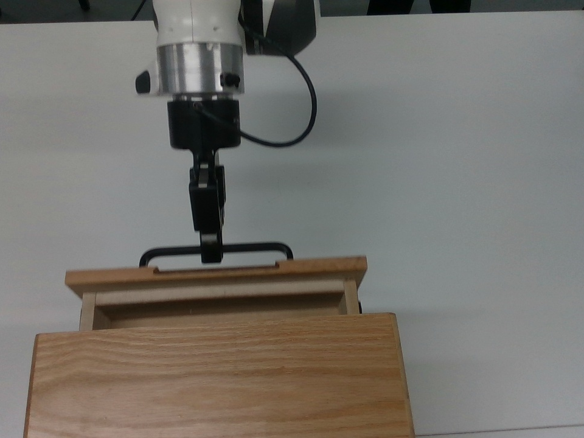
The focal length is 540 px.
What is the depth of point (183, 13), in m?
0.525
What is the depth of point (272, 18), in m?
0.602
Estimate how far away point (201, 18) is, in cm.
52.4
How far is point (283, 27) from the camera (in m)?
0.606
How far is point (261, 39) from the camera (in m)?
0.621
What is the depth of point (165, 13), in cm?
53.6
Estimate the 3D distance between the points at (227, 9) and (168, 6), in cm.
5.7
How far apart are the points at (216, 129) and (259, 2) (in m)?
0.163
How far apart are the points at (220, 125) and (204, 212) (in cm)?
11.3
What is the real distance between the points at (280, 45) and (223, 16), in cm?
10.7
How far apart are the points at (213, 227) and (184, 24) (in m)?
0.203
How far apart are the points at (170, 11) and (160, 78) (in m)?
0.065
